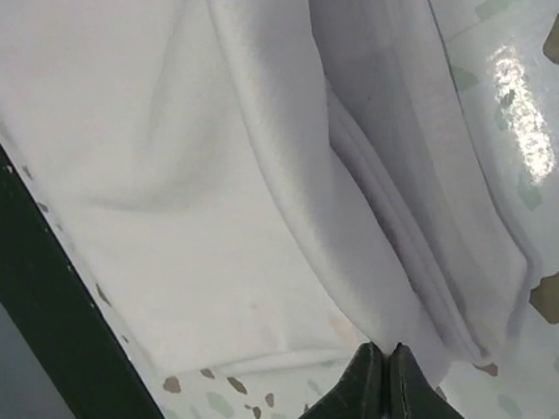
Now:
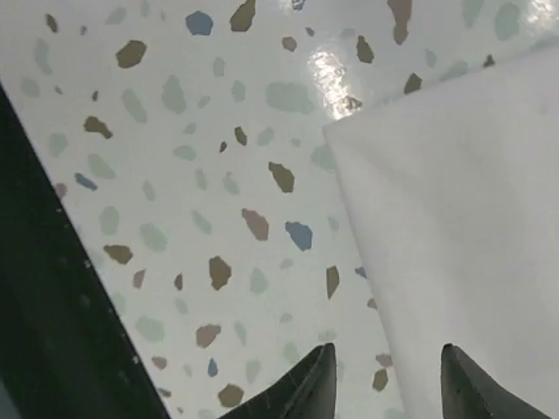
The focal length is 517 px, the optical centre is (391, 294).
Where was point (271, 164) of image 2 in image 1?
out of view
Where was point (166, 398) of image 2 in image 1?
[46, 214]
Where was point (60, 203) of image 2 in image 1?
out of view
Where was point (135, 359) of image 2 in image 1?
[9, 169]
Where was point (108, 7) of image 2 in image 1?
out of view
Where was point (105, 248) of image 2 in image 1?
out of view
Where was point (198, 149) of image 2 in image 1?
out of view
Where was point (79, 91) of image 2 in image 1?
out of view
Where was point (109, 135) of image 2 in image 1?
out of view
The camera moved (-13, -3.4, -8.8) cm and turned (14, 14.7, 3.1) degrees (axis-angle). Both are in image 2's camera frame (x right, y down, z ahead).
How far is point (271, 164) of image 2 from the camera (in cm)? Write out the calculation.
Match in image 1: out of view, so can't triangulate
Depth by eye ≈ 27.6 cm
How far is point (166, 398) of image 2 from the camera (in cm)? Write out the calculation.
Match in image 1: (46, 214)
Lens distortion: small
Corrected for the turn = (46, 214) rotated by (-14, -14.7, -3.1) degrees = (-191, 365)
Disparity in x = -191 - 166 = -357 px
Pixels from centre = -191 - 391 = -582 px
Depth = (focal length × move right - pixels from centre × move ahead) / disparity = (517 × (-13) - (-582) × (-8.8)) / (-357) = (-6721 - 5121.6) / (-357) = -11842.6 / (-357) = 33.2 cm
